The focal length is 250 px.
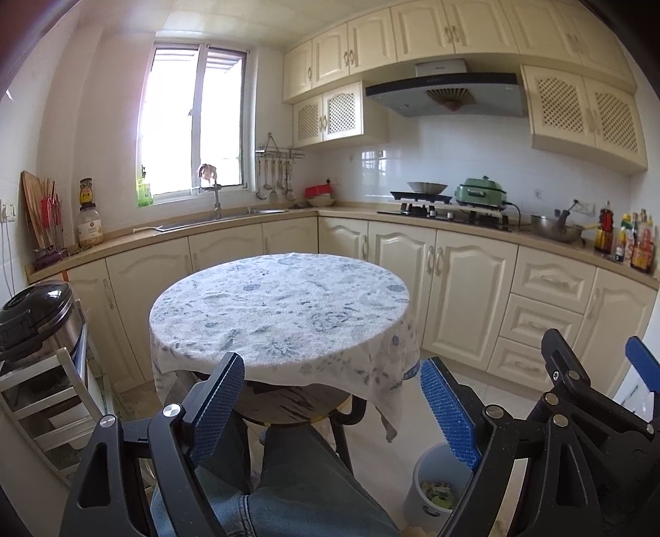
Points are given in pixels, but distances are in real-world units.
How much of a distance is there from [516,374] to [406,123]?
5.803 ft

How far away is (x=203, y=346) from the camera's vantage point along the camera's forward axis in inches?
13.11

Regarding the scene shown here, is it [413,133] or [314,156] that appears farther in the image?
[314,156]

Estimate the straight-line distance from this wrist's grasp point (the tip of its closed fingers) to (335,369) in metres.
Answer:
0.23

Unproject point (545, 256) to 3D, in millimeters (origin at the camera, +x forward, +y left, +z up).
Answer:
(797, -921, 137)

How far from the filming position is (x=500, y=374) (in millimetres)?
1079

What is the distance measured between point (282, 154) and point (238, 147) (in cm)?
37.7

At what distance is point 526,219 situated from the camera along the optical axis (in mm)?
1172

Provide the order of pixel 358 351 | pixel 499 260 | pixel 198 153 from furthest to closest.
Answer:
pixel 198 153, pixel 499 260, pixel 358 351

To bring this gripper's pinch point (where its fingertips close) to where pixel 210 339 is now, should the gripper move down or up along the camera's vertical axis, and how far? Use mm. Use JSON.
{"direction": "down", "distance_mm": 41}

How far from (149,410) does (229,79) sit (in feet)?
7.85

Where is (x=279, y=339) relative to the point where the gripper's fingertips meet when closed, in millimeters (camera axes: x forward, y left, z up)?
(235, 74, -39)

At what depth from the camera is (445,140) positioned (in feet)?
4.52

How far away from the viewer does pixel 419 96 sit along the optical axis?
3.731ft

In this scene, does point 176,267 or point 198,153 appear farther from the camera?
point 198,153

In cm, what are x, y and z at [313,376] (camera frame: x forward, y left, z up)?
(32.6, 2.2, -11.6)

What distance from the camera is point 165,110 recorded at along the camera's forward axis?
3.944 ft

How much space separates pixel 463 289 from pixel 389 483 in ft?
3.02

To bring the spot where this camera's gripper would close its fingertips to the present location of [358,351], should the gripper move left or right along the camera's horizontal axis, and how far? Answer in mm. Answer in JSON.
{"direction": "right", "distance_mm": 42}

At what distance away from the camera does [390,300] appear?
513 millimetres

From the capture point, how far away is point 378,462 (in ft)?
2.62

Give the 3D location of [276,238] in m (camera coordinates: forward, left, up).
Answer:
(1.472, 0.314, 0.297)

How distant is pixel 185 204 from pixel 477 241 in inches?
70.08

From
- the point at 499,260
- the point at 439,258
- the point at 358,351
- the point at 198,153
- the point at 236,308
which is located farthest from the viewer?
the point at 198,153

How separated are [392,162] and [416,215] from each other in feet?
2.45

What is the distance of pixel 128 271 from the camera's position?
0.89m

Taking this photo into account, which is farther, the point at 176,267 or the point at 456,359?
the point at 456,359
